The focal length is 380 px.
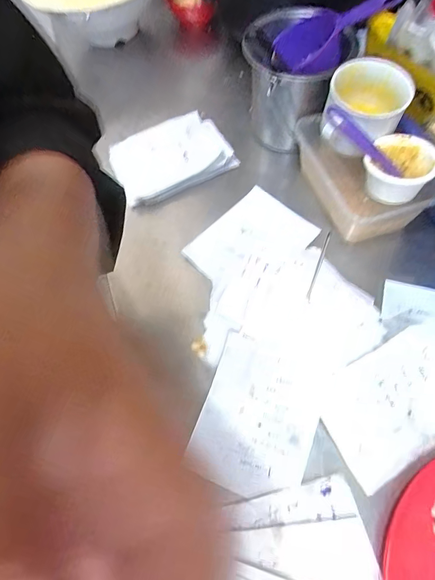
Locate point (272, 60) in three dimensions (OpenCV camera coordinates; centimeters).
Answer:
(6.0, -24.9, 41.3)

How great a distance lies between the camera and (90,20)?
0.616 meters

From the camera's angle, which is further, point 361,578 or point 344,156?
point 344,156

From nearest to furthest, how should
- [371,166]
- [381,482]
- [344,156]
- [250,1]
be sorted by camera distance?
1. [381,482]
2. [371,166]
3. [344,156]
4. [250,1]

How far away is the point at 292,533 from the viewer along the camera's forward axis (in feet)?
1.047

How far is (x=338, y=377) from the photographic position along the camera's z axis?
0.347m

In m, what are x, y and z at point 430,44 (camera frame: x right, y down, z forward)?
(0.206, -0.237, 0.368)

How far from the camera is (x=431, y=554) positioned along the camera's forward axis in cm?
31.0

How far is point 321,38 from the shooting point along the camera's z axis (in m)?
0.490

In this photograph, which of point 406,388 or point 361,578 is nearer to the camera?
point 361,578

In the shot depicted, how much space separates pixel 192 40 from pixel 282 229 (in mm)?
422

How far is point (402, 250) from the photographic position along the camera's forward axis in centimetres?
44.2

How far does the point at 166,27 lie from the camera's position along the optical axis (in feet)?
2.219

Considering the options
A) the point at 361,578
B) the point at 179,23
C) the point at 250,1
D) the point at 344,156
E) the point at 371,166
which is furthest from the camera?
the point at 179,23

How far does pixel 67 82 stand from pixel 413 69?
0.352m

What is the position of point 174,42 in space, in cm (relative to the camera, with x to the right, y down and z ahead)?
(-7.6, -44.3, 68.0)

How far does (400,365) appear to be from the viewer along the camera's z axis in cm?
35.5

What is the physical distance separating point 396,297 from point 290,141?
9.44 inches

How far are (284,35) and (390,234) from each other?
0.992 ft

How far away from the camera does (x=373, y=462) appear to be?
341 millimetres

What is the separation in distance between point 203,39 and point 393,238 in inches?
18.62

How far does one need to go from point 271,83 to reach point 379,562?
0.487 metres
